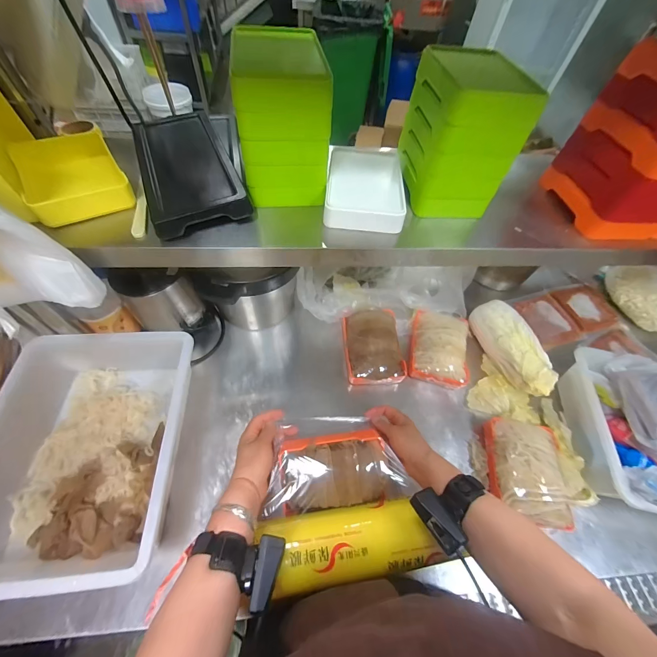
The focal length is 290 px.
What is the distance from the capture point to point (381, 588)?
0.372m

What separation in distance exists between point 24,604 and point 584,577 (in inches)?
27.61

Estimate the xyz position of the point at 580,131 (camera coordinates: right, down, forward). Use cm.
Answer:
(40.4, -31.6, 47.3)

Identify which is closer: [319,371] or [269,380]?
[269,380]

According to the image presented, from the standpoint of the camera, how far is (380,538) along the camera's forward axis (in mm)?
405

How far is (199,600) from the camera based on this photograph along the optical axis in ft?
0.925

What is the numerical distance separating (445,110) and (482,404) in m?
0.520

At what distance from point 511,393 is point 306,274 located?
497 mm

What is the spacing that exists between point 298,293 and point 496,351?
0.444 m

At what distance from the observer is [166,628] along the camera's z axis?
26.1 cm

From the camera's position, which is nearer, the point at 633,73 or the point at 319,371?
the point at 633,73

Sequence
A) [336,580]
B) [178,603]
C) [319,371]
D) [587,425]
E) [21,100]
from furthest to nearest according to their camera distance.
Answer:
[319,371], [587,425], [21,100], [336,580], [178,603]

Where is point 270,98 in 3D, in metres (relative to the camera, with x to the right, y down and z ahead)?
(-0.068, -0.270, 0.346)

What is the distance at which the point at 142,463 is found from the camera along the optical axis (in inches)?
19.25

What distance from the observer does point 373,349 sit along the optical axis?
610 millimetres

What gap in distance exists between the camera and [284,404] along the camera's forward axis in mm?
589

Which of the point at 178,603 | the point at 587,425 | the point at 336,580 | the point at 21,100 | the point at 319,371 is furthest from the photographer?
the point at 319,371

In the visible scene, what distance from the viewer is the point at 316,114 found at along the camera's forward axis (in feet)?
1.201

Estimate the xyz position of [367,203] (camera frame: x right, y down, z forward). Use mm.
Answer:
(56, -178, 419)

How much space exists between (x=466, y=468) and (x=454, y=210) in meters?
0.456

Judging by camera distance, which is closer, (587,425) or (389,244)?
(389,244)

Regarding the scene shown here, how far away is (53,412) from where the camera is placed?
1.760 ft

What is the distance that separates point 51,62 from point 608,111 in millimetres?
806
